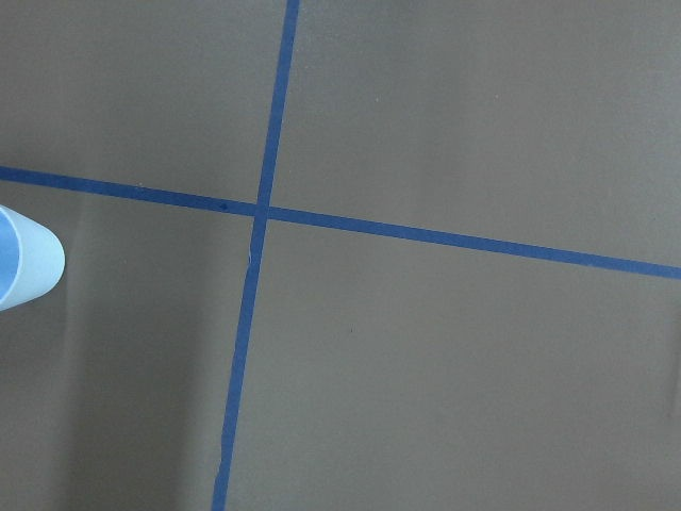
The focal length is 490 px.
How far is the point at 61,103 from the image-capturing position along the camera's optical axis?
37.1 cm

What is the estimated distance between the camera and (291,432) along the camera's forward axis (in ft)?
1.264

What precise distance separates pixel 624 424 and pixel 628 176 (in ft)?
0.698

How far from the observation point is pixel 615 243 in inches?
16.56

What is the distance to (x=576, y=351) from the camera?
41.4cm

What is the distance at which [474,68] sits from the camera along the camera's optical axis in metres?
0.410

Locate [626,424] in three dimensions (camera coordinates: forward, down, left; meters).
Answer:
(0.418, 0.146, -0.244)

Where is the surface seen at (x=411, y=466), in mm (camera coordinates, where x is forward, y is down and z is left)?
(396, 172, -57)

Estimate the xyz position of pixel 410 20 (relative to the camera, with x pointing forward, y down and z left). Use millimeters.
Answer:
(404, -192, -57)

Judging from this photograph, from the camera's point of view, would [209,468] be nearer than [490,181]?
Yes

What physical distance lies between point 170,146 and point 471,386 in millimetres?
308

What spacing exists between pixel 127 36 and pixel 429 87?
24.1 cm

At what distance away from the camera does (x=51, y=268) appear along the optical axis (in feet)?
1.116

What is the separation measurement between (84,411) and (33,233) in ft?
0.467

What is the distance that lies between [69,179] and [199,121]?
107 millimetres

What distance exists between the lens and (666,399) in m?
0.422

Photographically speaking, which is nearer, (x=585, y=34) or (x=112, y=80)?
(x=112, y=80)

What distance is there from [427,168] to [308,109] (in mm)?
108

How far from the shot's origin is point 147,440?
1.222 ft

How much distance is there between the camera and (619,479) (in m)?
0.416
